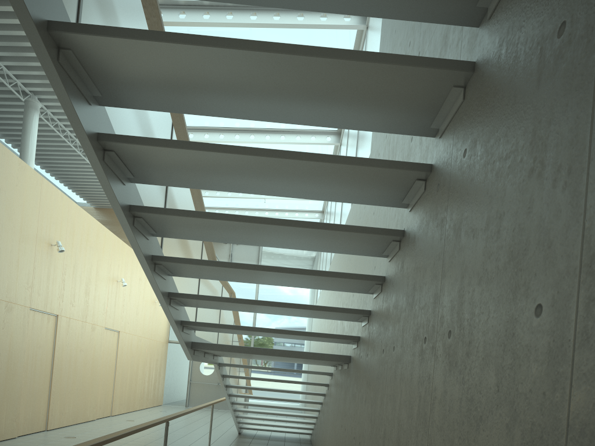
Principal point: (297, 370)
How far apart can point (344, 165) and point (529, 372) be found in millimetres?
1472

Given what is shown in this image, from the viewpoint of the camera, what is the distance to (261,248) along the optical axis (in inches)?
649

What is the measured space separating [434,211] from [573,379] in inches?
53.4

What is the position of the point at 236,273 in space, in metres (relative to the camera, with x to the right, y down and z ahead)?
(-0.42, -0.66, 3.36)

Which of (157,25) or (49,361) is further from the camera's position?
(49,361)

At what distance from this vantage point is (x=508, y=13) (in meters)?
1.48

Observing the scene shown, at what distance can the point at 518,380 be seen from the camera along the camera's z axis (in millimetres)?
1205

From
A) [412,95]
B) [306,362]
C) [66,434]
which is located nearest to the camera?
[412,95]

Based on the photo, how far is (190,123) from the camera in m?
9.45

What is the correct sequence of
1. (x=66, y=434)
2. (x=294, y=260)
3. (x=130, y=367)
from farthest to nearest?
(x=294, y=260) > (x=130, y=367) > (x=66, y=434)

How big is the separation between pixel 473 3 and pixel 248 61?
2.58 feet

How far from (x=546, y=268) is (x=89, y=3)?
217 cm

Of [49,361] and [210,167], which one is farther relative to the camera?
[49,361]

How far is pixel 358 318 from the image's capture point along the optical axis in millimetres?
3924

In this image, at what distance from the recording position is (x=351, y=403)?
14.1 ft

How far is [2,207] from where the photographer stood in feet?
22.2

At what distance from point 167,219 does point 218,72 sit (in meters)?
1.02

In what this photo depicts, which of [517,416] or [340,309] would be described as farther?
[340,309]

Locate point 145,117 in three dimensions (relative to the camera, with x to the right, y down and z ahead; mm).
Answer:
(-890, -1486, 2890)

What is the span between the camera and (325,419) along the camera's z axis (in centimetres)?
716

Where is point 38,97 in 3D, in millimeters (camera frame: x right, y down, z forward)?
(-4014, -4233, 7655)

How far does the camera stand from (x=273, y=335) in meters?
4.37

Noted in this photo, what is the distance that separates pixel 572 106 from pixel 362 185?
145 centimetres
